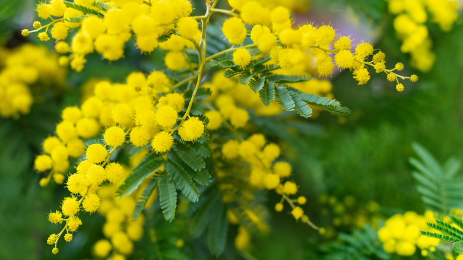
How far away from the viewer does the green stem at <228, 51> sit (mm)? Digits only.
186
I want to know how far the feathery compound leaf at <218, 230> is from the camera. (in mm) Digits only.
220
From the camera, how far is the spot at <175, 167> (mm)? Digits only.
187
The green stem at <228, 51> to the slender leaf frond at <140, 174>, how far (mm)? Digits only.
60
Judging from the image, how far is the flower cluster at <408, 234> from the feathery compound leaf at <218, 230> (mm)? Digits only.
87
